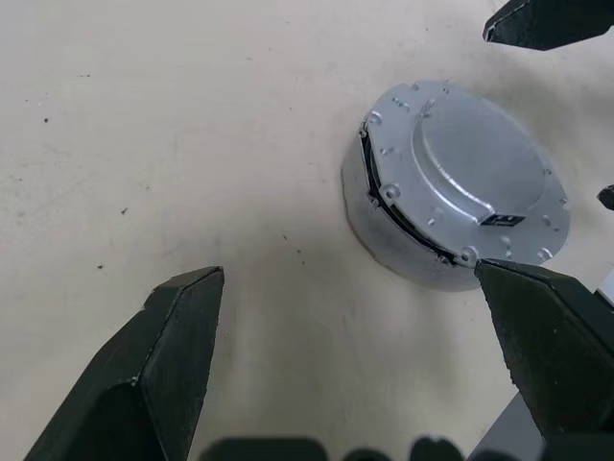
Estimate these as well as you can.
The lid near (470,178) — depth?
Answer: Around 137 millimeters.
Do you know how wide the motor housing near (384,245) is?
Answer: That'd be about 88 millimeters.
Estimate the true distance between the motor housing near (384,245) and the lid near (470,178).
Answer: Roughly 40 millimeters.
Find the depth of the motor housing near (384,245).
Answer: Around 141 millimeters.
